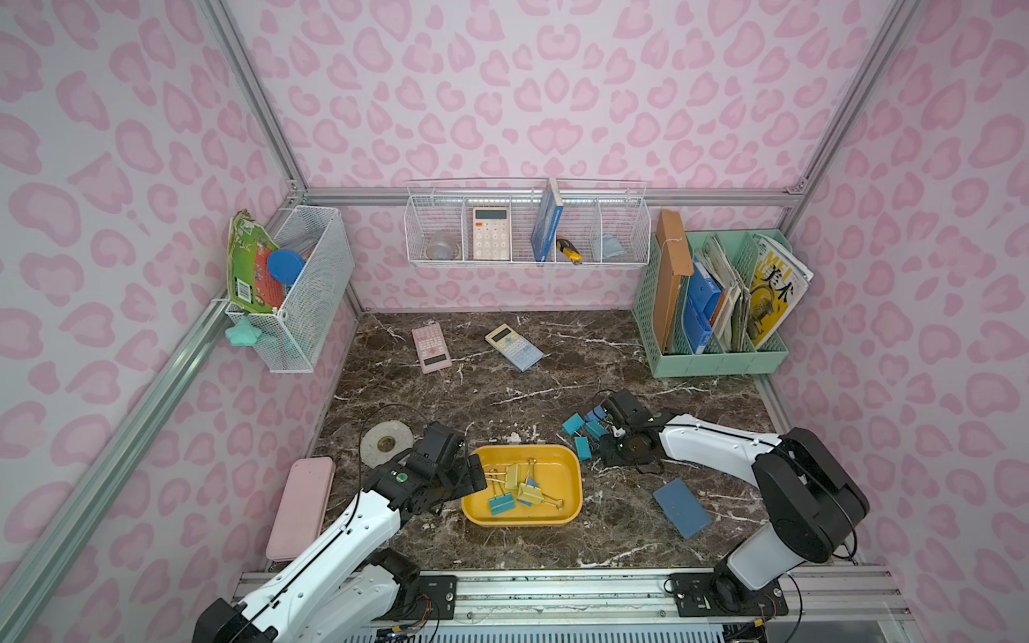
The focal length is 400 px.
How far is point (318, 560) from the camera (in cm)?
46.4
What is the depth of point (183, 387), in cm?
61.3
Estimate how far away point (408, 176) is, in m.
0.953
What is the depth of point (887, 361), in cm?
78.0
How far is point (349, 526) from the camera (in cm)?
50.1
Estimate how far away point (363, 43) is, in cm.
75.6
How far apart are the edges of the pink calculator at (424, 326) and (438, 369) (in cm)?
14.6
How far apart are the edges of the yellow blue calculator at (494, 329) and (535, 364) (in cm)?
16.8
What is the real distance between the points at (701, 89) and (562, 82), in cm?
28.5
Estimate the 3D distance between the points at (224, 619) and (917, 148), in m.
1.218
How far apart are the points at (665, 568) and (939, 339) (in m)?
0.626
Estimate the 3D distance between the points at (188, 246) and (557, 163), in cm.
73.5
